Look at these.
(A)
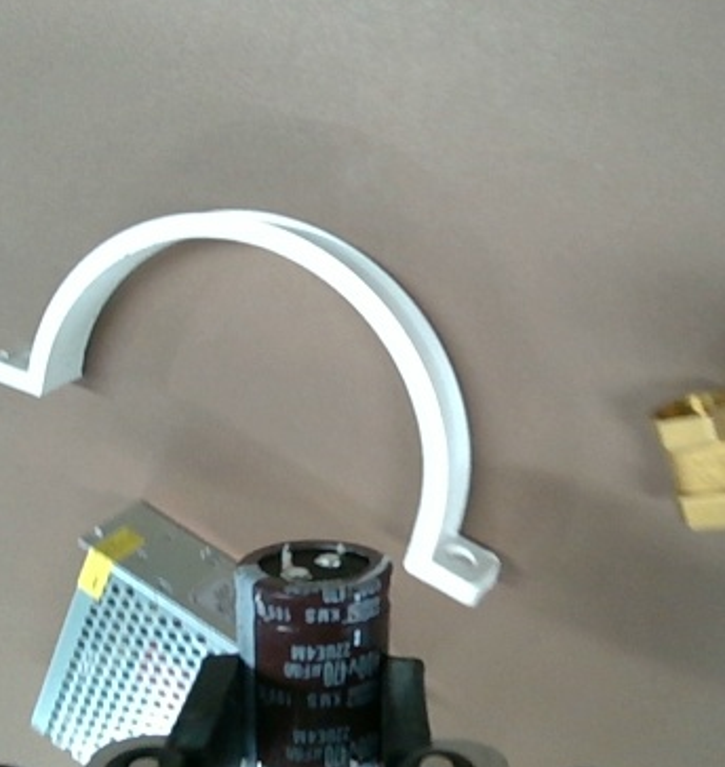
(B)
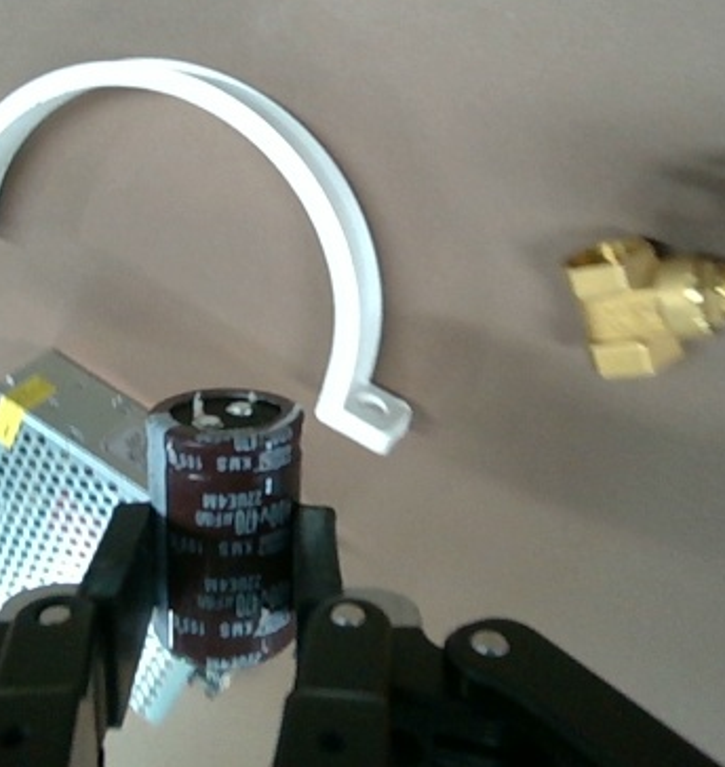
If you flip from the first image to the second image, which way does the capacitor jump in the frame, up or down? up
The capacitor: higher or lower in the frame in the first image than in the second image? lower
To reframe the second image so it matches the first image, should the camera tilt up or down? up
